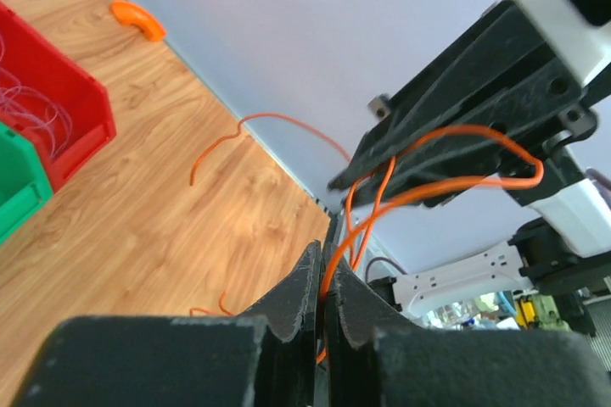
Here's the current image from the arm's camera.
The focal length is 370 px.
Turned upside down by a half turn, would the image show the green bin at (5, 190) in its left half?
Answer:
No
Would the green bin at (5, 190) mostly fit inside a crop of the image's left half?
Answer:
Yes
